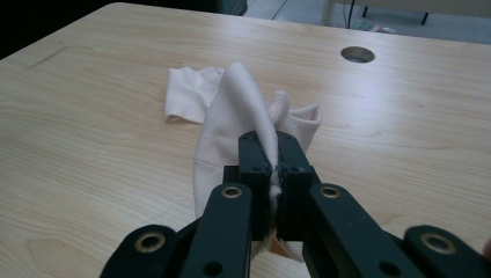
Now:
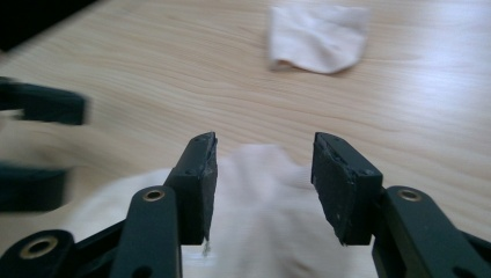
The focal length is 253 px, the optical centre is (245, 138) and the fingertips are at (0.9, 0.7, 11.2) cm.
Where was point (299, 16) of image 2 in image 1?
[190, 77]
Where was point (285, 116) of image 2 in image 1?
[171, 162]
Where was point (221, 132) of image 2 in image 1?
[118, 178]
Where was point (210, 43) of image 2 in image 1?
[119, 96]
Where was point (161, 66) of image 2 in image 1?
[73, 118]
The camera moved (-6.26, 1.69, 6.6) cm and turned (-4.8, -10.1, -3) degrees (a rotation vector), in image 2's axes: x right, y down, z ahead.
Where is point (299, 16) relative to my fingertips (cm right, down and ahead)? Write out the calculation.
Match in image 1: (190, 77)
Lens distortion: small
Corrected for the turn = (190, 77) rotated by (4.8, 10.1, 3) degrees = (238, 54)
Shift in x = 238 - 299 = -61 px
Pixels from centre = 238 - 245 = -7 px
Depth = (focal length · move right - pixels from centre · move ahead) / shift = (253 · (-6.26) - (-7) · 6.6) / (-61) = (-1583.78 - (-46.2)) / (-61) = -1537.58 / (-61) = 25.2 cm
Right of the camera = (x - centre x) · depth / focal length = (299 - 245) · 25.2 / 253 = 5.4 cm
Down from the camera = (y - centre y) · depth / focal length = (16 - 138) · 25.2 / 253 = -12.2 cm
Offset = (right, down, depth) - fingertips = (5.4, -12.2, 25.2) - (0.9, 0.7, 11.2) = (4.5, -12.9, 14.0) cm
Between the fingers? no
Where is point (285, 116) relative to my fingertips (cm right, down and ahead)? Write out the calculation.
Match in image 1: (171, 162)
Lens distortion: small
Corrected for the turn = (171, 162) rotated by (4.8, 10.1, 3) degrees = (217, 138)
Shift in x = 217 - 285 = -68 px
Pixels from centre = 217 - 245 = -28 px
Depth = (focal length · move right - pixels from centre · move ahead) / shift = (253 · (-6.26) - (-28) · 6.6) / (-68) = (-1583.78 - (-184.8)) / (-68) = -1398.98 / (-68) = 20.6 cm
Right of the camera = (x - centre x) · depth / focal length = (285 - 245) · 20.6 / 253 = 3.3 cm
Down from the camera = (y - centre y) · depth / focal length = (116 - 138) · 20.6 / 253 = -1.8 cm
Offset = (right, down, depth) - fingertips = (3.3, -1.8, 20.6) - (0.9, 0.7, 11.2) = (2.4, -2.5, 9.4) cm
Between the fingers? no
